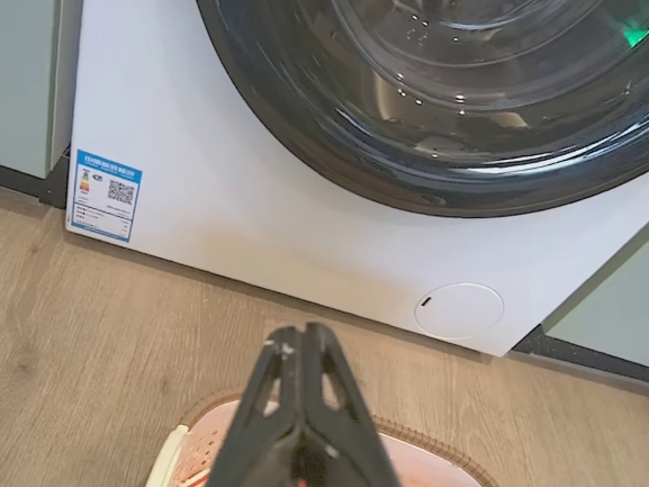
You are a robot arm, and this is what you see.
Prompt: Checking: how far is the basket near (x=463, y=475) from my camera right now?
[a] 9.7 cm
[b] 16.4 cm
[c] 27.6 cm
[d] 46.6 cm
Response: [d]

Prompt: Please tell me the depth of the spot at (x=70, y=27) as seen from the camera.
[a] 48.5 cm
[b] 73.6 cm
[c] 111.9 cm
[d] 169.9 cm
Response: [a]

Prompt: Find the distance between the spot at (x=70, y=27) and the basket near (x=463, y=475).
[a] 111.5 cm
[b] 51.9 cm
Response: [b]

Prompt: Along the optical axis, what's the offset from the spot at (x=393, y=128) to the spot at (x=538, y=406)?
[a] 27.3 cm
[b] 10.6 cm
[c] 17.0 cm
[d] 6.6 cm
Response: [a]

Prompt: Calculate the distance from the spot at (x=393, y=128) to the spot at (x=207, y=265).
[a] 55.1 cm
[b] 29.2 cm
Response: [b]

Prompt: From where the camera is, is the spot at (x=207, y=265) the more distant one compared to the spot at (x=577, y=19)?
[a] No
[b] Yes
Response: [b]

